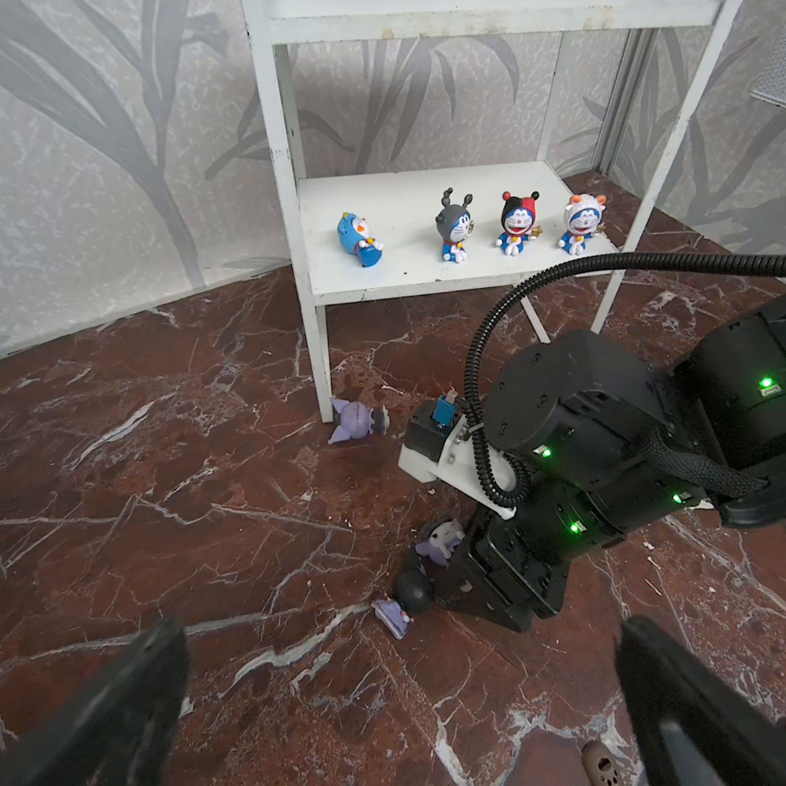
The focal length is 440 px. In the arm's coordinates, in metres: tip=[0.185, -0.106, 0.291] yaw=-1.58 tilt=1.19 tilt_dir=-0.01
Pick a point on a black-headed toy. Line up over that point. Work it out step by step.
Black-headed toy: pixel (412, 587)
Where the gripper would land: (394, 761)
Gap right in the picture ≈ 0.015 m
Gap up in the picture ≈ 0.100 m
Picture right, in the arm's axes = (cos(yaw), sin(yaw)) = (cos(-1.58), sin(-1.58)) = (-0.009, -1.000)
Picture up, in the arm's axes = (-sin(yaw), cos(yaw)) = (1.000, -0.009)
Move = gap right × picture right + gap up × picture up = 0.015 × (-0.009, -1.000) + 0.100 × (1.000, -0.009) = (0.100, -0.016) m
New position = tip + move = (0.185, -0.106) + (0.100, -0.016) = (0.285, -0.122) m
Length of the move = √(0.100² + (-0.016)²) = 0.101 m
Lined up before moving (within 0.02 m)? 0.101 ≥ 0.02, so no
